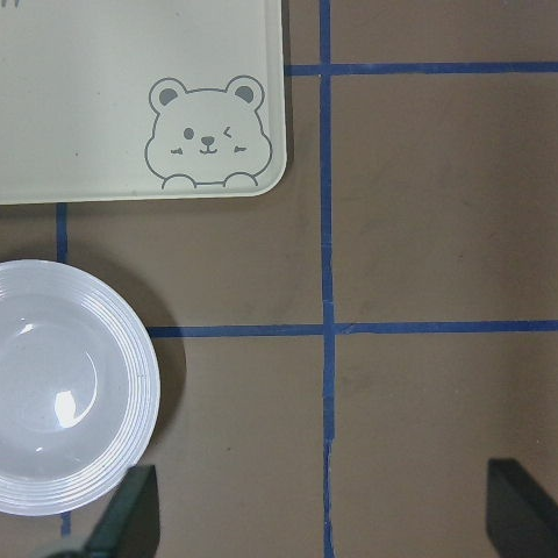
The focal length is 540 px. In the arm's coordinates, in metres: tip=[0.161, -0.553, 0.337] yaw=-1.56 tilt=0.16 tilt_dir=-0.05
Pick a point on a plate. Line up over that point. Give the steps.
Plate: at (33, 380)
Going straight down, the gripper lands at: (291, 358)
Gap right in the image ≈ -0.237 m
Gap up in the image ≈ -0.014 m
Image right, in the arm's axes = (cos(yaw), sin(yaw)) = (cos(-1.56), sin(-1.56)) = (0.011, -1.000)
Image up, in the arm's axes = (-sin(yaw), cos(yaw)) = (1.000, 0.011)
Move = gap right * image right + gap up * image up = -0.237 * (0.011, -1.000) + (-0.014) * (1.000, 0.011) = (-0.017, 0.237) m
Target = tip + move = (0.161, -0.553) + (-0.017, 0.237) = (0.144, -0.316) m
Length of the move = sqrt((-0.017)^2 + 0.237^2) = 0.238 m
Already lined up (within 0.02 m)? 0.238 >= 0.02, so no
